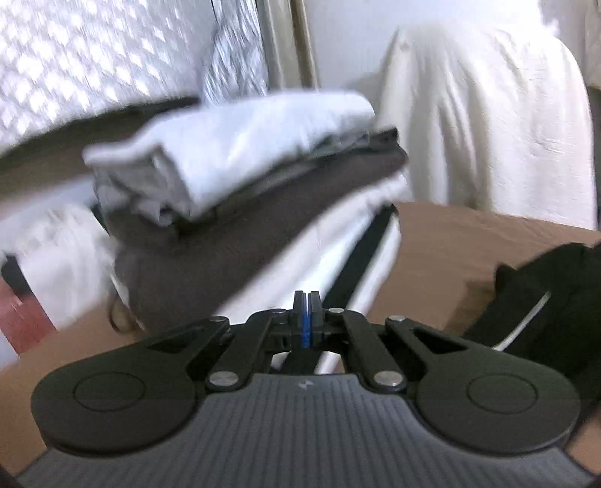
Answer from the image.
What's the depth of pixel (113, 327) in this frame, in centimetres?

35.0 cm

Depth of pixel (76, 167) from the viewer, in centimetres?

62.8 cm

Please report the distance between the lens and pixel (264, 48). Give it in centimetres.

88.0 cm

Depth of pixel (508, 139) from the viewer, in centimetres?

58.7 cm

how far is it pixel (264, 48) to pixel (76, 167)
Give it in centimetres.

78.6 cm

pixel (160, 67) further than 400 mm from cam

yes

